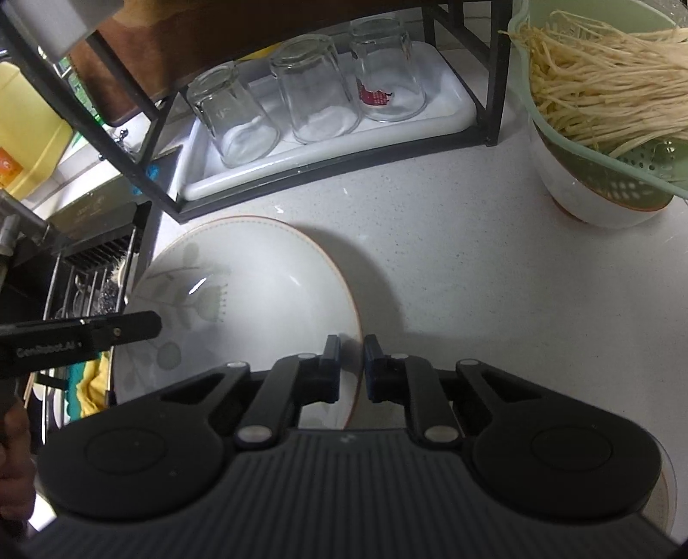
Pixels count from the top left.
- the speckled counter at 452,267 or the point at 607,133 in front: point at 607,133
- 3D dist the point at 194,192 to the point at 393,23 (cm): 22.3
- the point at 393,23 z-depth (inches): 8.0
